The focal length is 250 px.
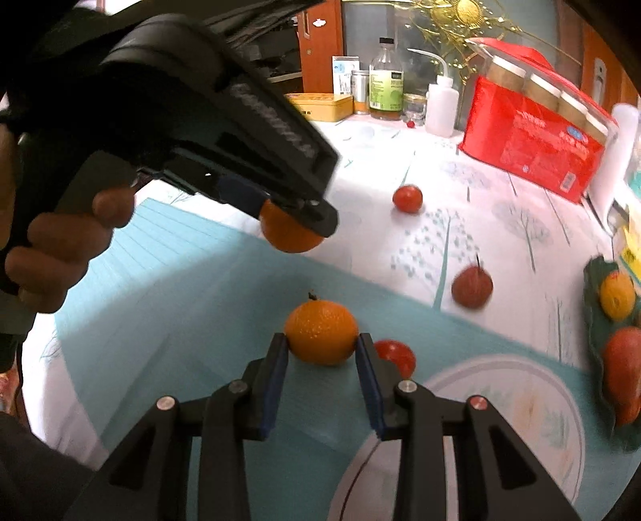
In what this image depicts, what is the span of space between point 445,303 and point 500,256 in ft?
0.300

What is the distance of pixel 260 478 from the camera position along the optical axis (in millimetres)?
98

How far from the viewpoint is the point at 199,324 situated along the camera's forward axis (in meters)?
0.163

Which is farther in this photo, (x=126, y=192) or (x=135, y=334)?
(x=135, y=334)

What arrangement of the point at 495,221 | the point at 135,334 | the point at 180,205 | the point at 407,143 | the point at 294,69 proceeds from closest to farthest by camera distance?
the point at 135,334 < the point at 495,221 < the point at 180,205 < the point at 407,143 < the point at 294,69

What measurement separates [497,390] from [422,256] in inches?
4.84

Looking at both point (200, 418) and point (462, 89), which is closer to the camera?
point (200, 418)

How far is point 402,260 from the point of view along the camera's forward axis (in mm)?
191

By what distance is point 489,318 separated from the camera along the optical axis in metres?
0.152

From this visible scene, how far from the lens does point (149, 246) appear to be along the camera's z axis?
0.224m

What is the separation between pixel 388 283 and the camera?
0.177m

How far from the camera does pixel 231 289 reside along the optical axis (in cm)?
18.1

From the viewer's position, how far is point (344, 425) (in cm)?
11.8

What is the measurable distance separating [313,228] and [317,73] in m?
0.647

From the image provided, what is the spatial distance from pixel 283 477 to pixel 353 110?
62.9 centimetres

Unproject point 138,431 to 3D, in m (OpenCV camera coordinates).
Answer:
(-0.054, 0.046, 0.046)

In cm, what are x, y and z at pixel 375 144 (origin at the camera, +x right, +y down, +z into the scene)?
(8.7, -21.2, 34.7)

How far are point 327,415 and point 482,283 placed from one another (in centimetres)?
13.1

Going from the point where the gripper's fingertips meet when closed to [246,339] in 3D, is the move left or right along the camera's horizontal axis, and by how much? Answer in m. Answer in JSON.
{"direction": "left", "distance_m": 0.051}

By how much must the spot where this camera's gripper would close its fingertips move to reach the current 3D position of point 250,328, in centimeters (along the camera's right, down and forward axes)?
(-5.0, 0.0, 3.1)

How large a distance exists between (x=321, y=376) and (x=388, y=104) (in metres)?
0.525

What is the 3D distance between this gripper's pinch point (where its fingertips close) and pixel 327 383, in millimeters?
28

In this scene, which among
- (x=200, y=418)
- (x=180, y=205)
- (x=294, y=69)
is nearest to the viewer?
(x=200, y=418)

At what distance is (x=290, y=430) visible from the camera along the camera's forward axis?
0.385 ft

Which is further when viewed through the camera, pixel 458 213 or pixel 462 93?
pixel 462 93

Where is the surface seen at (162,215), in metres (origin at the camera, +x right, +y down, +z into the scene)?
(-0.203, -0.077, 0.259)

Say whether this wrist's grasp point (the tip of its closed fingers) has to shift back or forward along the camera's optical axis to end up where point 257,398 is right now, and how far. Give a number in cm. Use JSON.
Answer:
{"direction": "back", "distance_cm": 5.9}
